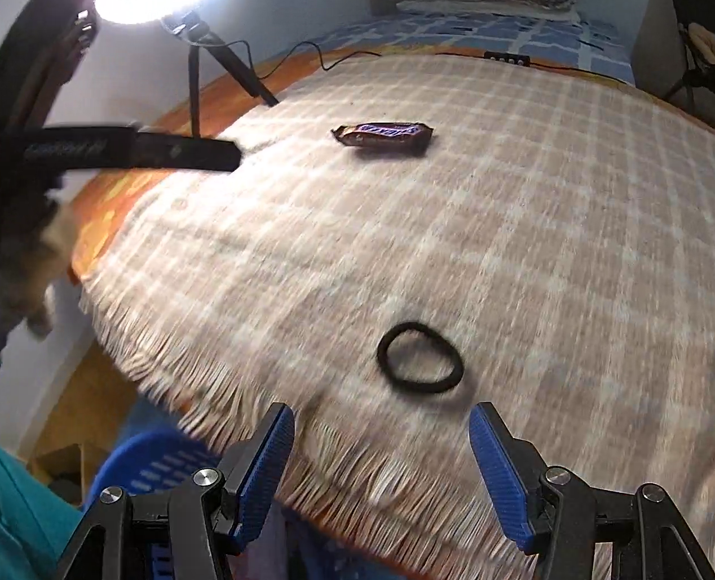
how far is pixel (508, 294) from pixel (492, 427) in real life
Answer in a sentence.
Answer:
The estimated distance from pixel (508, 294) to pixel (492, 427) is 9.8 cm.
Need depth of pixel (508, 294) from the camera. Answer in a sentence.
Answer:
The z-distance from the camera to pixel (508, 294) is 17.0 cm.
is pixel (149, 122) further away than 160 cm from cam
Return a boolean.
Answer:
False
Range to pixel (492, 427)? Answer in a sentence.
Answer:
The distance from the camera to pixel (492, 427) is 8.9 cm.
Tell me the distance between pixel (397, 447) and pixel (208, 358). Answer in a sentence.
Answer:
Measured point to point, pixel (397, 447) and pixel (208, 358) are 12.3 cm apart.
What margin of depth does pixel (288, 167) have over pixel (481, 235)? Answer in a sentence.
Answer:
Pixel (288, 167) sits deeper in the scene than pixel (481, 235), by 9.7 cm.
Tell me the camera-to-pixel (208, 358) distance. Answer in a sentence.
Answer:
Seen from the camera, pixel (208, 358) lies at a depth of 19.3 cm.
